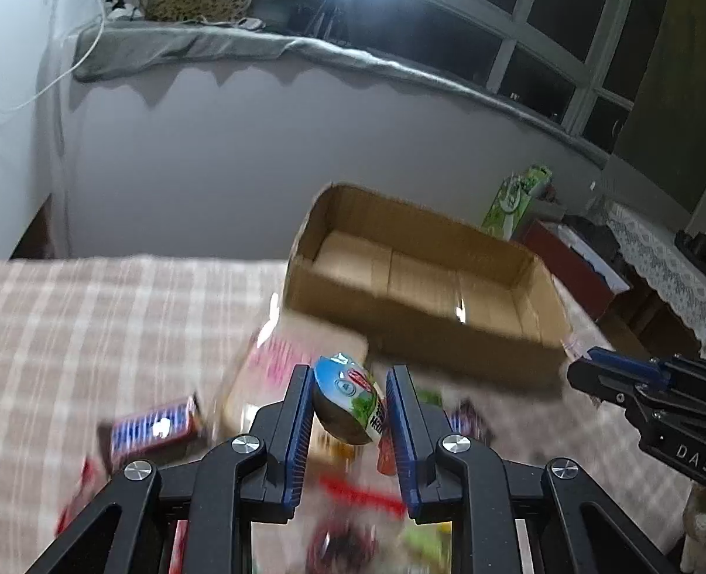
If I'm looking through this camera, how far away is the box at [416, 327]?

26.4 cm

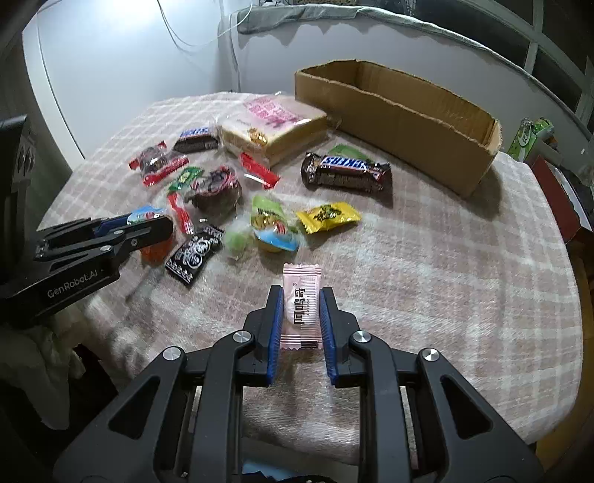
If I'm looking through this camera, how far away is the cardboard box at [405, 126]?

18.9 cm

